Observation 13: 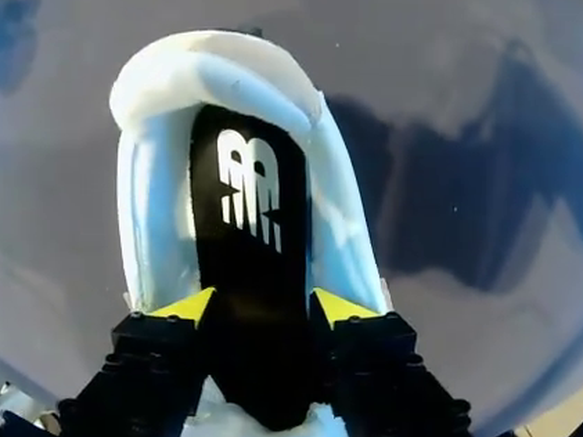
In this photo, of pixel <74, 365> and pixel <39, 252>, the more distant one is pixel <74, 365>.
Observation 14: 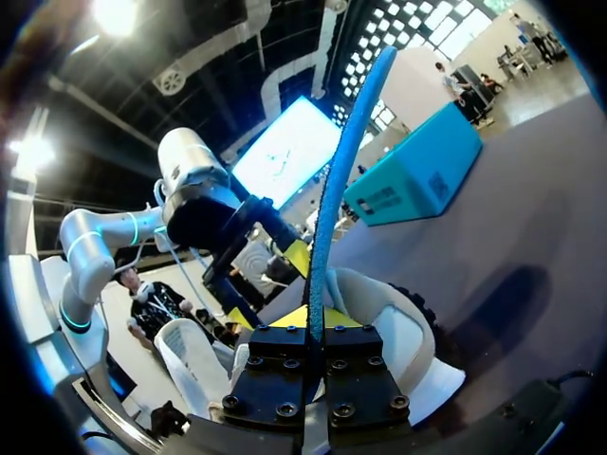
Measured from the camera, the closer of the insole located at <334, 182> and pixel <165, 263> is the insole located at <334, 182>.
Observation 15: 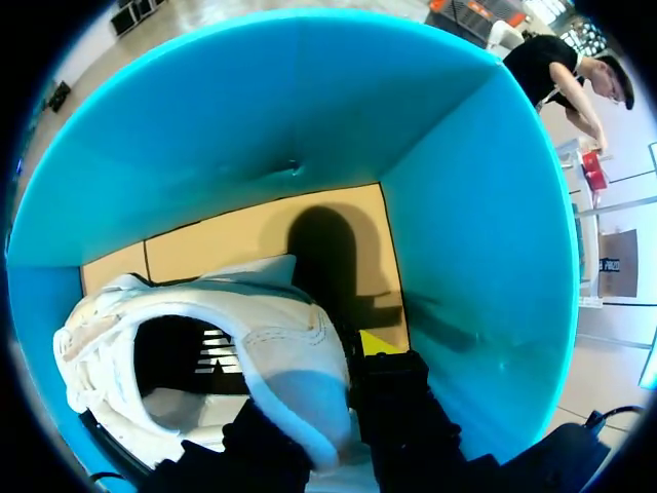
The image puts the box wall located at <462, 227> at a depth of 3.5 inches.
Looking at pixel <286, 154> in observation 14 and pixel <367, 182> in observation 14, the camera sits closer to pixel <367, 182> in observation 14.
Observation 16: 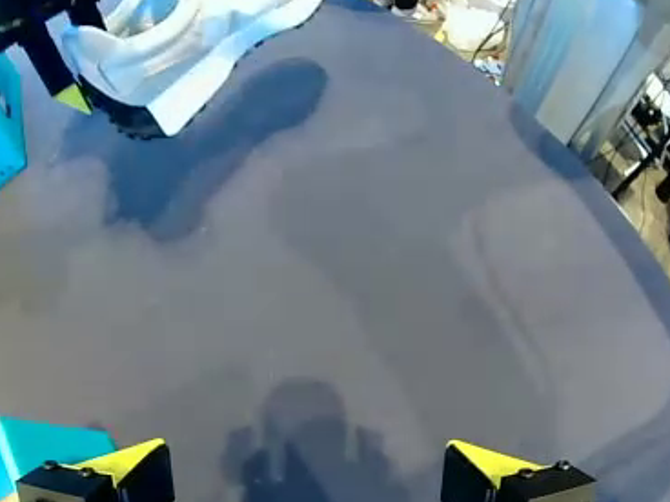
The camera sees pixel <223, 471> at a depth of 10.5 inches.
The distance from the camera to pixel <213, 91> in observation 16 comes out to 11.2 inches.
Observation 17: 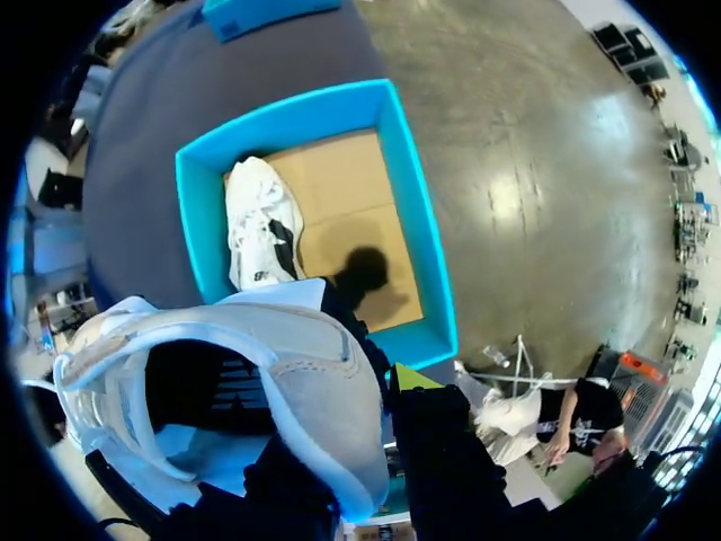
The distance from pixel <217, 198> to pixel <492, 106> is 63.5 inches.
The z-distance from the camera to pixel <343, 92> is 8.9 inches.
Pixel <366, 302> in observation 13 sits 4.1 inches from the camera.
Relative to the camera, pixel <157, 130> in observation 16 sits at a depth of 10.7 inches.
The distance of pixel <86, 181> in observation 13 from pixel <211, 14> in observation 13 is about 5.8 inches.
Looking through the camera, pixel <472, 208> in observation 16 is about 15.6 inches away.
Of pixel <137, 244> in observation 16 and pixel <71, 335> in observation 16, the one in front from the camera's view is pixel <71, 335> in observation 16.
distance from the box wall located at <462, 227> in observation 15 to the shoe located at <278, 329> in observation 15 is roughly 3.5 inches
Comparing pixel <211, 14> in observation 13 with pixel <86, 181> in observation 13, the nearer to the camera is pixel <211, 14> in observation 13.
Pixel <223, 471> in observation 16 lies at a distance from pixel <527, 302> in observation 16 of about 12.7 inches.
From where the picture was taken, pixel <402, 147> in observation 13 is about 6.7 inches away.
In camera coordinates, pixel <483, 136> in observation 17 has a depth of 44.9 inches.
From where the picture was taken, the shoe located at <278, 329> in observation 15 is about 2.7 inches away.
